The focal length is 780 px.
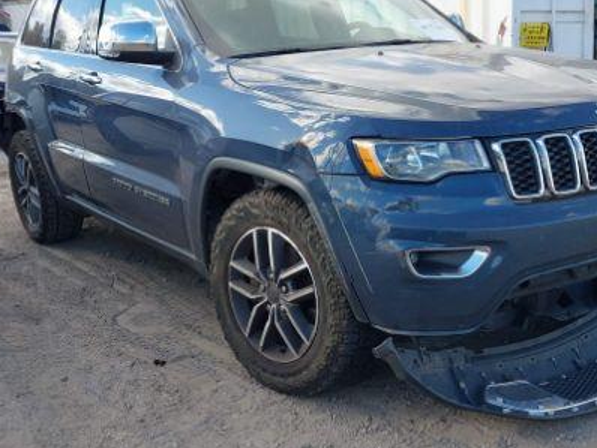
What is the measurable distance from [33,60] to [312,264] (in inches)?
124

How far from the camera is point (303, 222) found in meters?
2.90

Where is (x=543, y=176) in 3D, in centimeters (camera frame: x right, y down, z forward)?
(85, -17, 267)

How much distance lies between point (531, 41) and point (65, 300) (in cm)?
573

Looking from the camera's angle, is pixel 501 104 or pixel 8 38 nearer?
pixel 501 104

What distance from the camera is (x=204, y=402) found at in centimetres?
331

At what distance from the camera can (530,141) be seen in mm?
2676

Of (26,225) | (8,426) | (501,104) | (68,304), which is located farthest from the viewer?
(26,225)

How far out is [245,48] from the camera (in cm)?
353

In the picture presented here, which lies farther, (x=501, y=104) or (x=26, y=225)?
(x=26, y=225)

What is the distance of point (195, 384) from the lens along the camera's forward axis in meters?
3.47

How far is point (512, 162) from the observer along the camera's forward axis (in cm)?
265

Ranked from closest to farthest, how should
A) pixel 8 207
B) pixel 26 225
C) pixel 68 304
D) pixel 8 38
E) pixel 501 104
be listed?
pixel 501 104 < pixel 68 304 < pixel 26 225 < pixel 8 207 < pixel 8 38

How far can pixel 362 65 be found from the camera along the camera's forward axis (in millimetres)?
3268

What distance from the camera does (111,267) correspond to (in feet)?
17.0

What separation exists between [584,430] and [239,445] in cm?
130

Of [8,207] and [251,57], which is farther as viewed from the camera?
[8,207]

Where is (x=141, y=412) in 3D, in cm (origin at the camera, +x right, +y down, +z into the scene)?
(-64, 78, 326)

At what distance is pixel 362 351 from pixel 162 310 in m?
1.75

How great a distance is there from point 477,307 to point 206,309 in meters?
2.05

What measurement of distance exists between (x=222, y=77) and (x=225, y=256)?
2.49 ft

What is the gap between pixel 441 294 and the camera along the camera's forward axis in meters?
2.61

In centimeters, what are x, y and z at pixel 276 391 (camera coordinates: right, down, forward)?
(-9, 70, 329)
